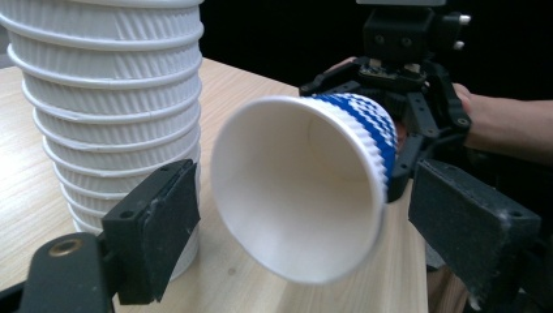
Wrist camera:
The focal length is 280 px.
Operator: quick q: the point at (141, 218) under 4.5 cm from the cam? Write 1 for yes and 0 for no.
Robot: 0
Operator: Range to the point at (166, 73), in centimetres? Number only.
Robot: 12.1
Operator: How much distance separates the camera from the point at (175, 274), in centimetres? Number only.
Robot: 20.4
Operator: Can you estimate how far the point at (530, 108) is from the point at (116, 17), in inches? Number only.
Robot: 14.1
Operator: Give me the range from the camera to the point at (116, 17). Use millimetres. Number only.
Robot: 100
